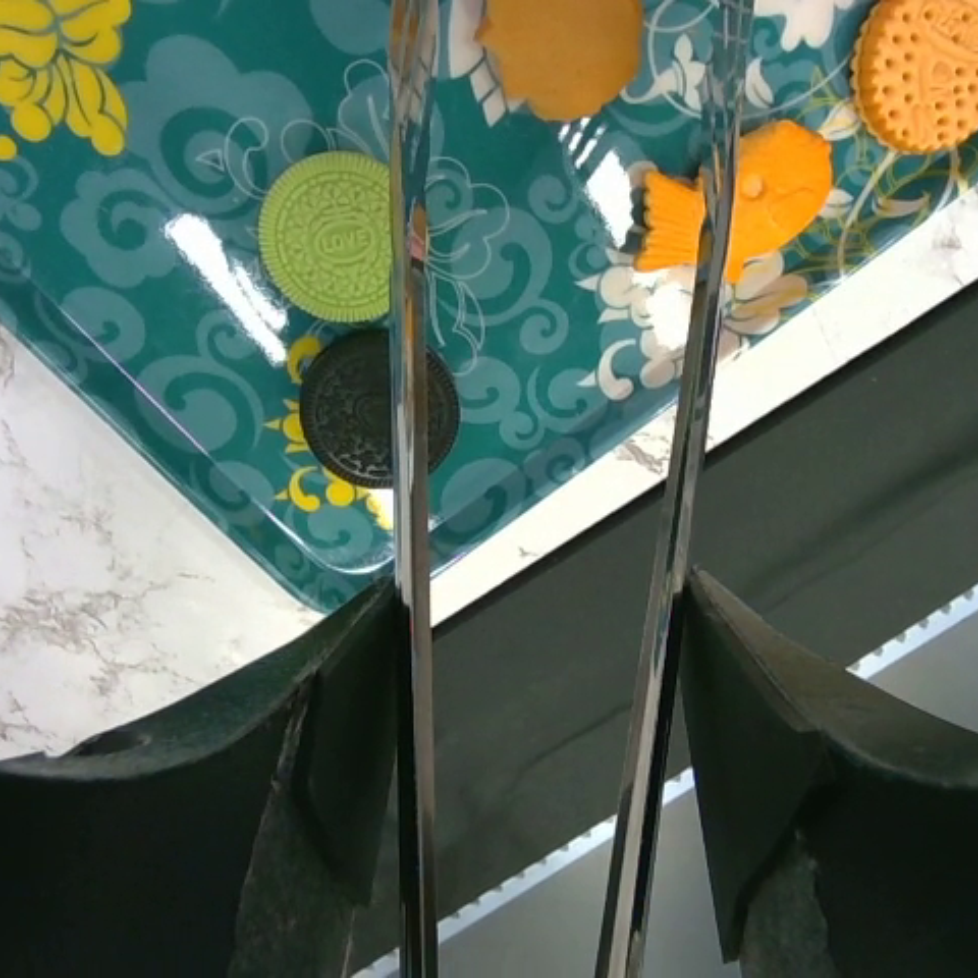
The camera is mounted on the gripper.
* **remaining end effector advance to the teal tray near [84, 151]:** 0.113 meters
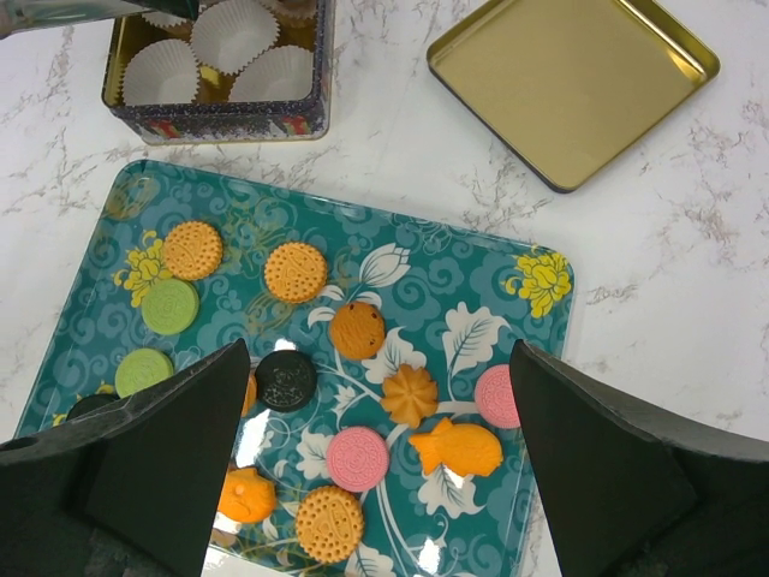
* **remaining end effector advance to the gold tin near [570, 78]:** 0.304 meters
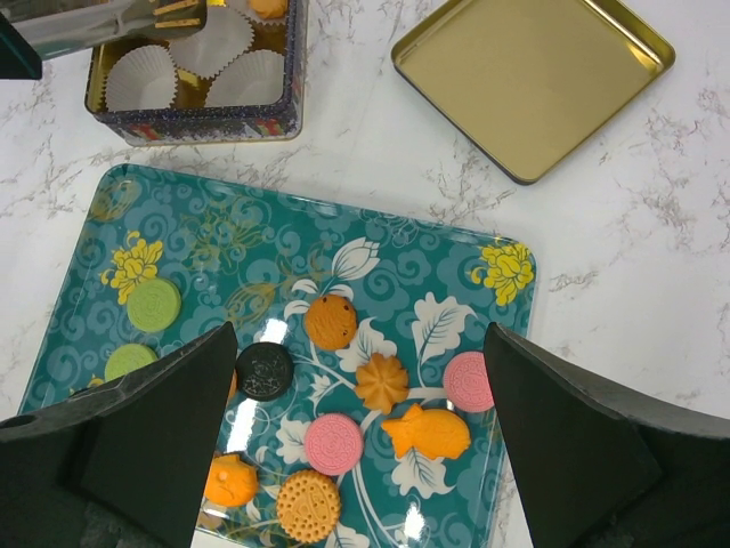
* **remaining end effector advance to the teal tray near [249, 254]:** 0.176 meters
